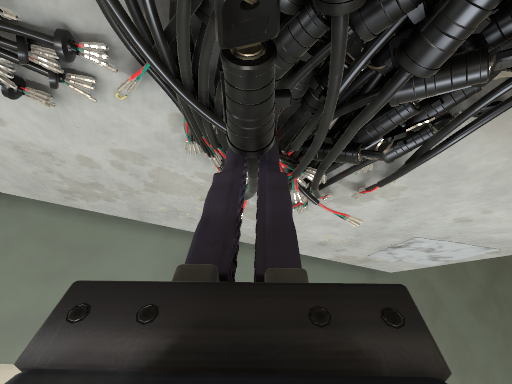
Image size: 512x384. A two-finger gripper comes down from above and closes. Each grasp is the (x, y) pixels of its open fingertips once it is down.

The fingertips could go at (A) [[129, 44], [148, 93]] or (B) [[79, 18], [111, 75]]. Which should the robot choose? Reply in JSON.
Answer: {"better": "B", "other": "misses"}

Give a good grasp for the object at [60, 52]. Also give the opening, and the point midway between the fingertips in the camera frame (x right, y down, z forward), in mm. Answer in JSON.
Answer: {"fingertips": [[82, 23], [100, 67]], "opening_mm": 41, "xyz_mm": [-137, -121, 219]}

